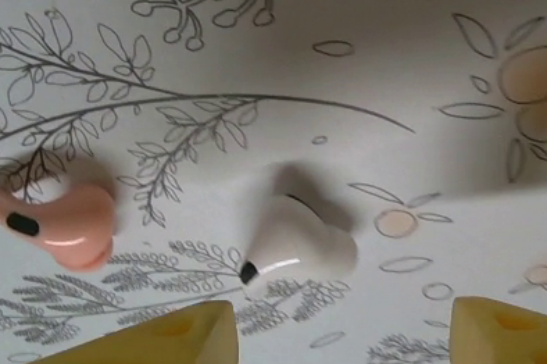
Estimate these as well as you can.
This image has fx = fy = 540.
### Answer true or false: the pinkish earbud at (x=49, y=217) is to the right of the loose white earbud at (x=296, y=242).
false

### Which direction, left or right, must x grow across the image so that the pinkish earbud at (x=49, y=217) gets a larger x than the loose white earbud at (x=296, y=242)?
left

